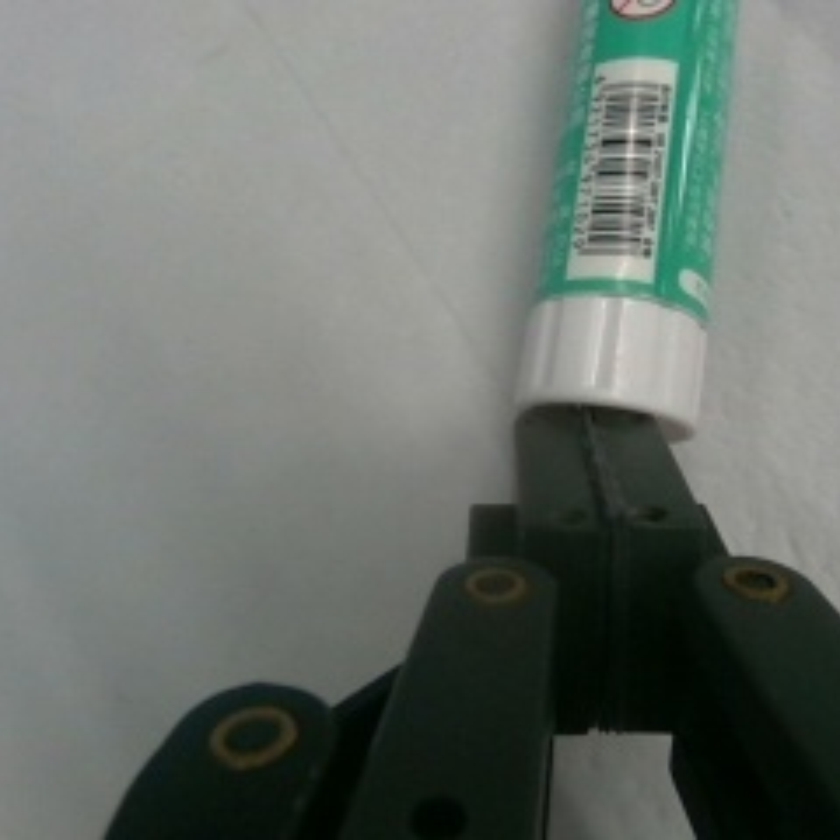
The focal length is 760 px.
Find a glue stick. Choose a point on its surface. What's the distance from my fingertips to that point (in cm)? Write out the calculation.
Where the fingertips would meet: at (569, 463), depth: about 11.2 cm
Glue stick: at (617, 327), depth: about 9.8 cm
Forward = object depth - fingertip depth = 9.8 - 11.2 = -1.4 cm
Right of the fingertips: about 0.5 cm
Down from the fingertips: about -1.8 cm
Total distance = sqrt(forward^2 + right^2 + down^2) = sqrt((-1.4)^2 + 0.5^2 + (-1.8)^2) = 2.3 cm
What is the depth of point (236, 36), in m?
0.14
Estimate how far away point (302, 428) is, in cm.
12.3
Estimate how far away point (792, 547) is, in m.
0.12
